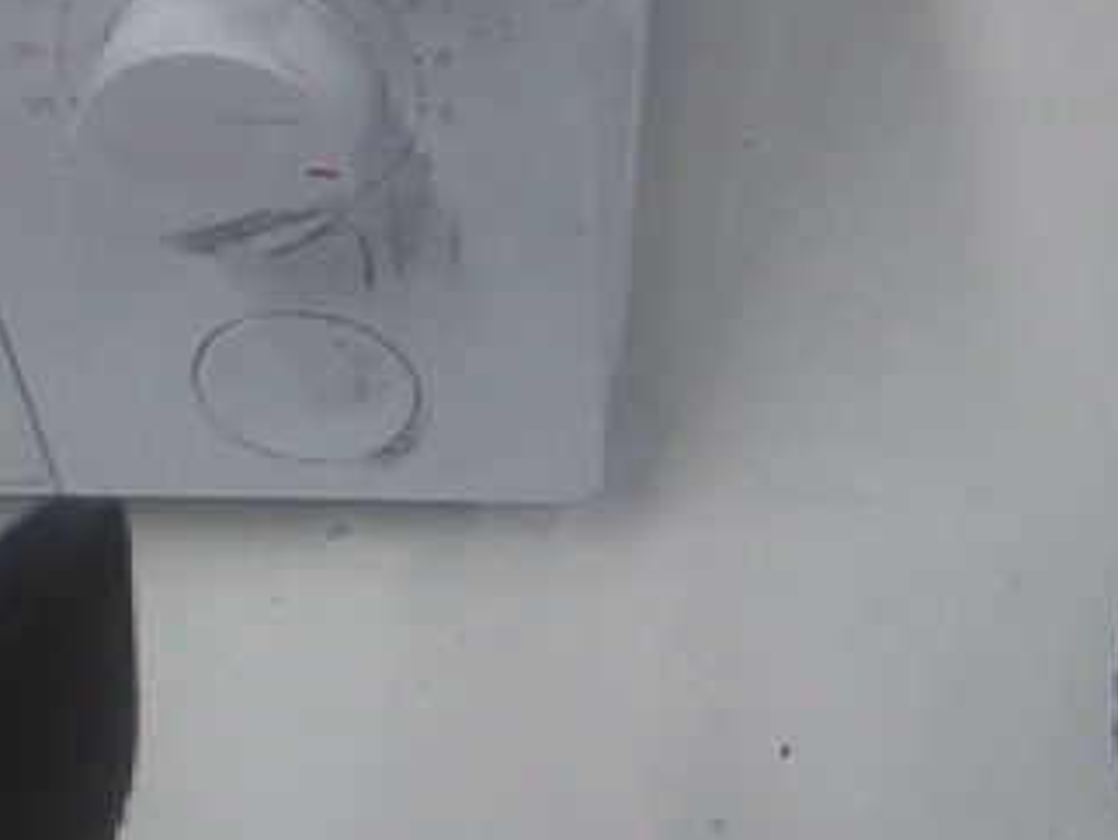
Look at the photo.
Prompt: Do you think the timer knob or the button is closer to the camera?
Response: The timer knob

Prompt: Tell me if the button would slide into a 2 centimetres opening without touching the sides.
Response: No

Prompt: Judging from the image, how far is the timer knob at (227, 102) from the button at (307, 383)? No need to be exact. Spell it out.
Response: Seven centimetres

